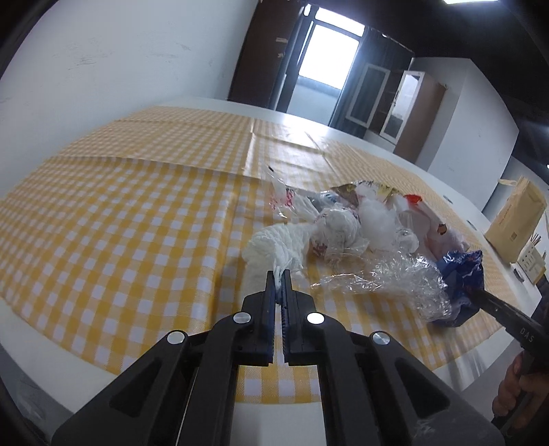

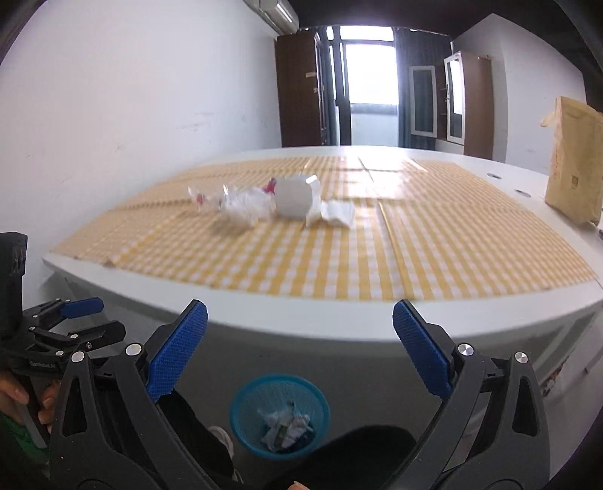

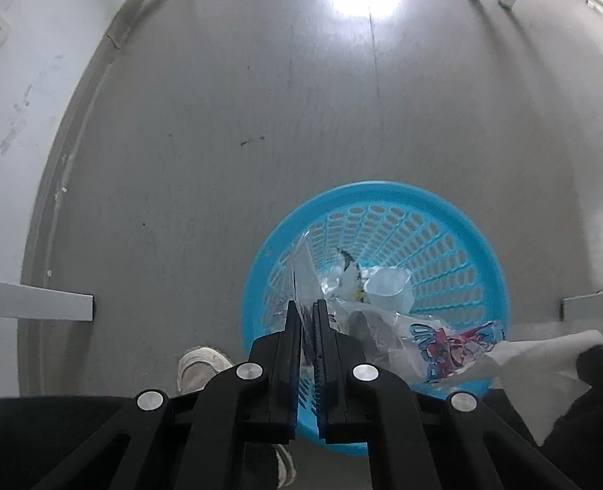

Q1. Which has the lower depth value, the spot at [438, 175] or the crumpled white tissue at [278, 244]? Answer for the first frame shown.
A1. crumpled white tissue at [278, 244]

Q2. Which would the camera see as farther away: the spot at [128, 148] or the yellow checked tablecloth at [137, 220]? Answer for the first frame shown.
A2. spot at [128, 148]

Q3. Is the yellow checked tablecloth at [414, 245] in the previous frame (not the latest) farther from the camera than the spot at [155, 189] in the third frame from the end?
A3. yes

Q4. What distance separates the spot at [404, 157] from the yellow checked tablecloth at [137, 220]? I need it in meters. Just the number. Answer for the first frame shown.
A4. 2.82

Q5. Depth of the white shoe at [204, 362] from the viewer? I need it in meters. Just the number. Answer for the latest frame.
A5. 0.43

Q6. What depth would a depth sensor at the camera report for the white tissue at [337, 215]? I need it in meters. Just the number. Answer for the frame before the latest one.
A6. 0.33

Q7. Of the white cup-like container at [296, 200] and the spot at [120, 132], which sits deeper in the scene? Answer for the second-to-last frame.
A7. spot at [120, 132]

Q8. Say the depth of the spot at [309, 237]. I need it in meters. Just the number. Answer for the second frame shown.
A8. 0.31

